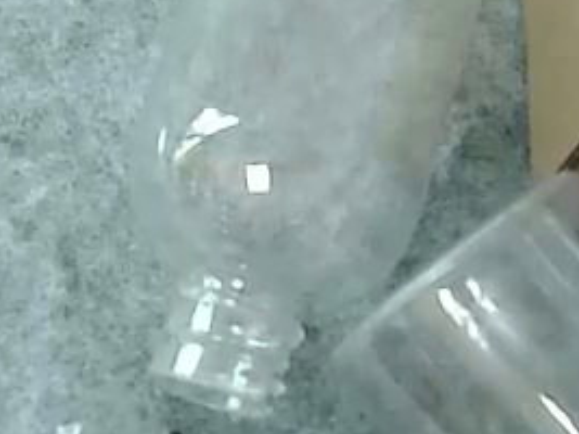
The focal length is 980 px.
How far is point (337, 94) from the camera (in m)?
0.17
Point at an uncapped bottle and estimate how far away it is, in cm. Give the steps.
Position in the image: (291, 113)
Edges: (164, 61), (439, 140)
Size in pixels = √((439 - 164)² + (140 - 61)²) = 286 px
True size ≈ 5.0 cm
Distance = focal length · true size / size in pixels = 980 · 5.0 / 286 = 17.1 cm
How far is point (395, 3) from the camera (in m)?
0.17
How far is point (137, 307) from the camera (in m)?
0.16
